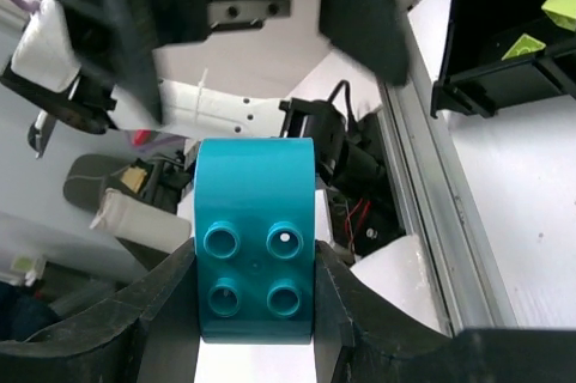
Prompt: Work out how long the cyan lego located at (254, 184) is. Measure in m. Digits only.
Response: 0.056

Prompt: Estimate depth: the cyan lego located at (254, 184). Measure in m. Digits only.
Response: 0.121

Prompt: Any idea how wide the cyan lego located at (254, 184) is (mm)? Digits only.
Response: 31

